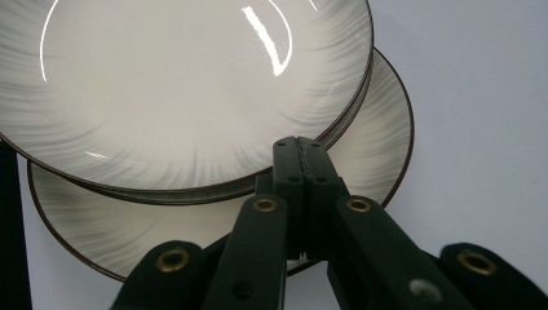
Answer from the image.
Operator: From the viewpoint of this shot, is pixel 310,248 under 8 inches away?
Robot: Yes.
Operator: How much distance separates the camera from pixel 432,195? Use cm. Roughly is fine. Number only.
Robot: 14
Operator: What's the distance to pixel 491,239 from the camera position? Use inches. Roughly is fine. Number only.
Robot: 5
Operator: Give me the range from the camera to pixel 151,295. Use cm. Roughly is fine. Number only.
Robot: 5
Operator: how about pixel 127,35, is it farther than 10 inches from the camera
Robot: No.
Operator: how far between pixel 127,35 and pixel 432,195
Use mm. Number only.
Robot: 204
